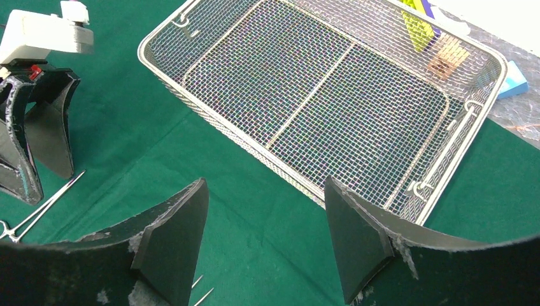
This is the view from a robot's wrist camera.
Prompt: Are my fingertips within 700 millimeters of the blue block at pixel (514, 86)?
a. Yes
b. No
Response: a.

